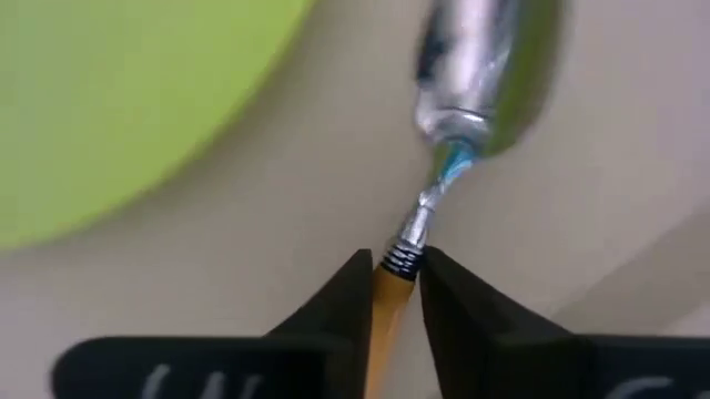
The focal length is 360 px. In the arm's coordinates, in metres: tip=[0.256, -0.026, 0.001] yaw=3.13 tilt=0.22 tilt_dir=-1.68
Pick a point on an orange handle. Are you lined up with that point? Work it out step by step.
Orange handle: pixel (393, 288)
Going straight down, the gripper lands at: (391, 261)
Gap right in the picture ≈ -0.001 m
Gap up in the picture ≈ -0.003 m
Picture right, in the arm's axes = (cos(yaw), sin(yaw)) = (cos(3.13), sin(3.13)) = (-1.000, 0.012)
Picture up, in the arm's axes = (-sin(yaw), cos(yaw)) = (-0.012, -1.000)
Move = gap right × picture right + gap up × picture up = -0.001 × (-1.000, 0.012) + (-0.003) × (-0.012, -1.000) = (0.001, 0.003) m
Goal = tip + move = (0.256, -0.026) + (0.001, 0.003) = (0.257, -0.023) m
Distance to move = √(0.001² + 0.003²) = 0.003 m
Lined up (within 0.02 m)? 0.003 < 0.02, so yes
